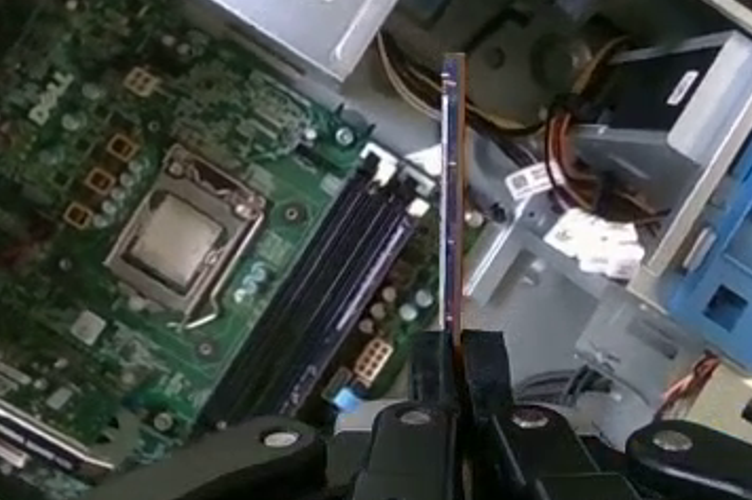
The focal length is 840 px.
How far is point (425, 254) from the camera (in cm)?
38.5
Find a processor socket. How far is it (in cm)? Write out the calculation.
Position in the image: (184, 237)
Edges: (150, 298), (223, 172)
Span in the image = sqrt((223 - 150)**2 + (298 - 172)**2) = 146 px
Real span ~ 6.7 cm
Distance = focal length * real span / span in the image = 840 * 6.7 / 146 = 38.5 cm
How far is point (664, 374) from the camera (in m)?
0.360
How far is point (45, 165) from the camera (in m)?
0.381
